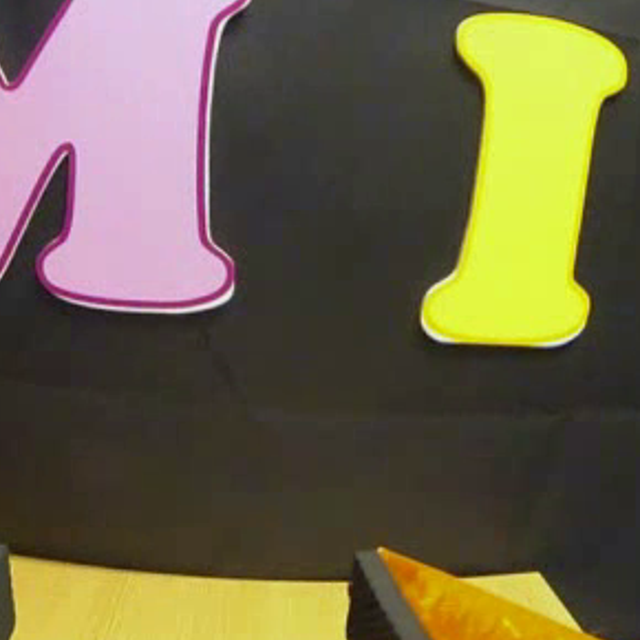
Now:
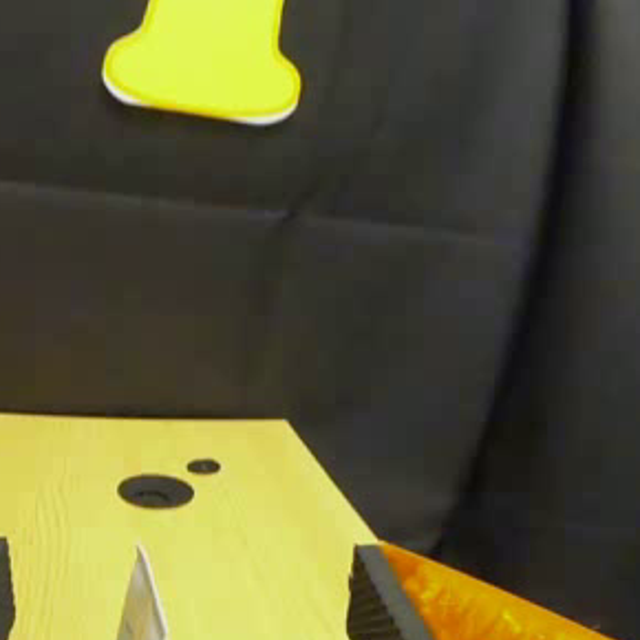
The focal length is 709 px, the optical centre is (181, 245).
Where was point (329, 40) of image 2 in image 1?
[613, 258]
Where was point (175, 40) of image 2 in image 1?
[485, 279]
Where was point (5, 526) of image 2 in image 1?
out of view
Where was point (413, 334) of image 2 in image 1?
out of view
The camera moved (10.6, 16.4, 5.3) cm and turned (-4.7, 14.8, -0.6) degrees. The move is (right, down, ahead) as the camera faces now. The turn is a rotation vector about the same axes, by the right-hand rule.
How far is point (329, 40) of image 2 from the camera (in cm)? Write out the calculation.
Match in image 1: (613, 258)
Lens distortion: too large to triangulate
Depth ≈ 56.0 cm
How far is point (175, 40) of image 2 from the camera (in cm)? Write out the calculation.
Match in image 1: (485, 279)
Lens distortion: too large to triangulate
Depth ≈ 52.3 cm
